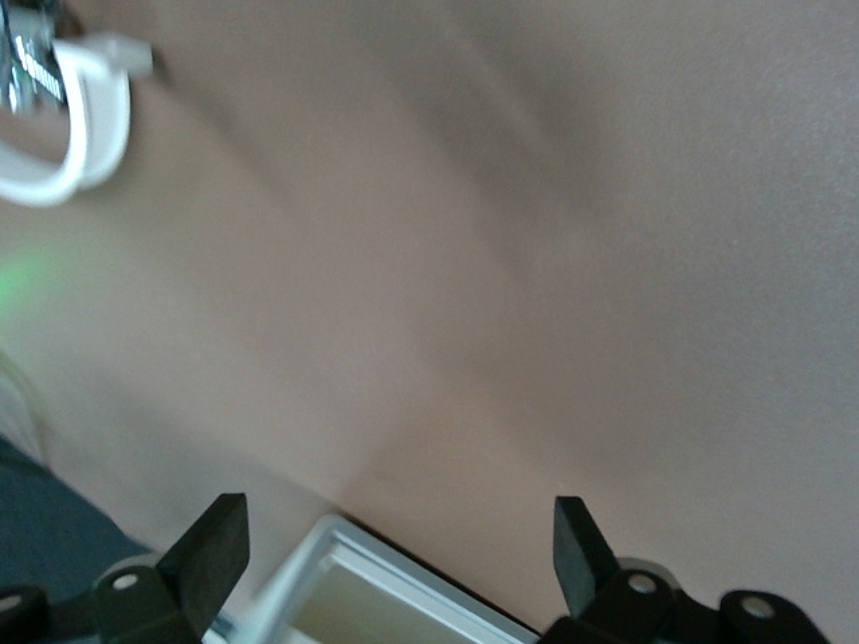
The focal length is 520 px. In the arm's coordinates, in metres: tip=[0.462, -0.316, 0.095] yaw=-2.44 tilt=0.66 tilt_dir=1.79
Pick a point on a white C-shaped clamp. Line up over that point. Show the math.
White C-shaped clamp: pixel (97, 63)
Spot straight below the gripper: (485, 331)
Error right in the image ≈ -0.153 m
Error up in the image ≈ 0.110 m
Image right, in the arm's axes = (cos(yaw), sin(yaw)) = (cos(-2.44), sin(-2.44)) = (-0.764, -0.645)
Image up, in the arm's axes = (-sin(yaw), cos(yaw)) = (0.645, -0.764)
Move = error right * image right + error up * image up = -0.153 * (-0.764, -0.645) + 0.110 * (0.645, -0.764) = (0.188, 0.015) m
Goal = tip + move = (0.462, -0.316) + (0.188, 0.015) = (0.650, -0.301) m
Distance to move = sqrt(0.188^2 + 0.015^2) = 0.189 m
Already lined up (within 0.02 m)? 0.189 >= 0.02, so no
